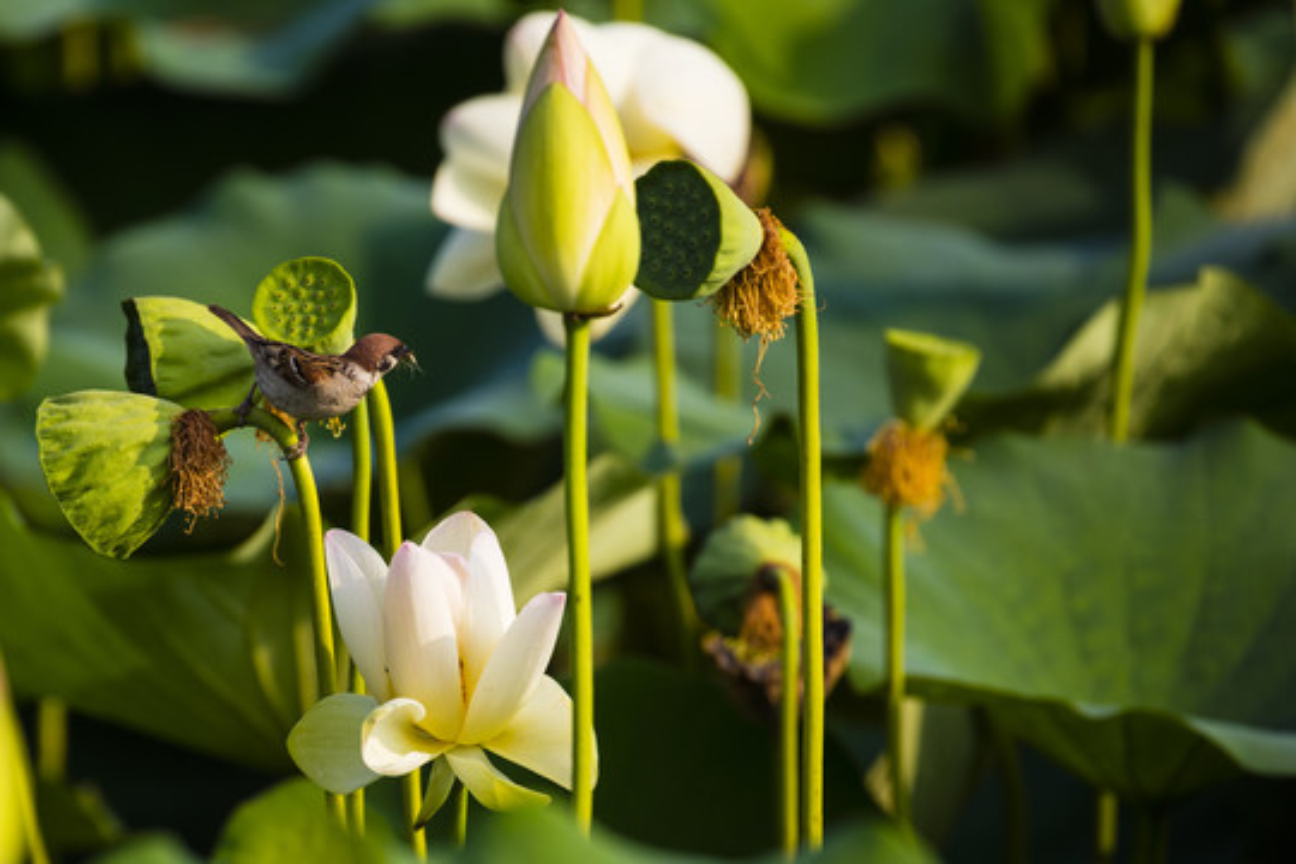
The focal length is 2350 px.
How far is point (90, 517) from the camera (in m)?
1.118
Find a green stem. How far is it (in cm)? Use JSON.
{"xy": [812, 543], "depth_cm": 119.8}
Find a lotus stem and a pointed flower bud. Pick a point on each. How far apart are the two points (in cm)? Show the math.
Lotus stem: at (579, 560), depth ≈ 113.0 cm
Pointed flower bud: at (567, 188), depth ≈ 109.5 cm
Gap in the image plane ≈ 17.5 cm
Depth gap = 113.0 - 109.5 = 3.5 cm
Straight-line distance = √(gap in the image plane² + depth gap²) = √(17.5² + 3.5²) = 17.8 cm
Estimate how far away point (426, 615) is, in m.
1.152
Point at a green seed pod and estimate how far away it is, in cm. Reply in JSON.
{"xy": [692, 231], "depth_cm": 112.0}
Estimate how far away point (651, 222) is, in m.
1.144
